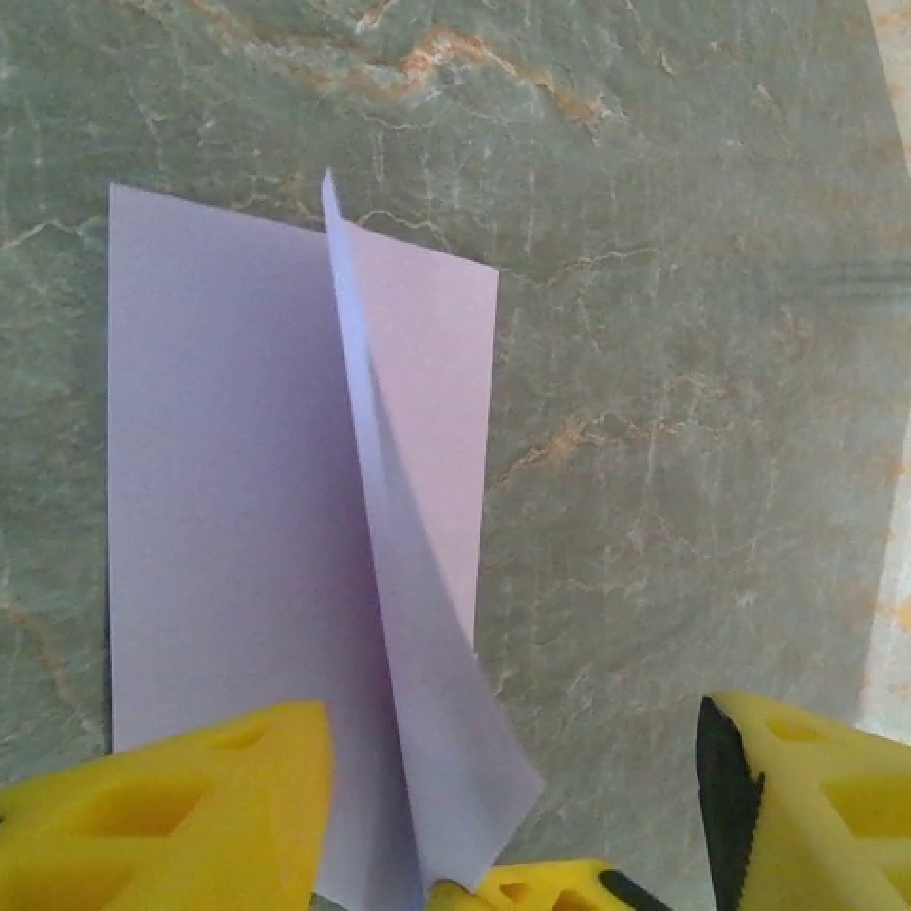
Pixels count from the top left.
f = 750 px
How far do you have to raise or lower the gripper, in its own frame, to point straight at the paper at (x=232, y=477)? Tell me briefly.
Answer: Shift 0.6 centimetres up to line up.
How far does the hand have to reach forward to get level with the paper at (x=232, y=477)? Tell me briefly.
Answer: 5.7 centimetres along the approach axis.
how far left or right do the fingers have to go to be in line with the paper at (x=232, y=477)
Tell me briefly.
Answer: 5.4 centimetres left, more or less.
